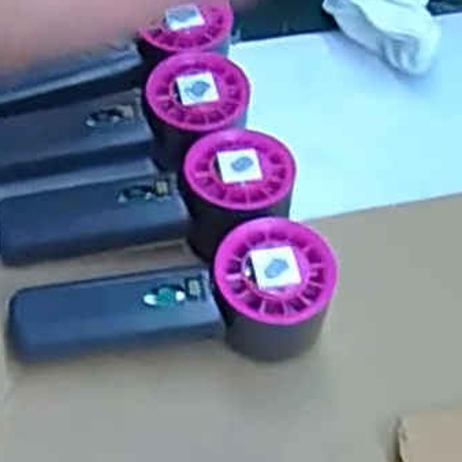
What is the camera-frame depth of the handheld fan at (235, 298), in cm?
41.9
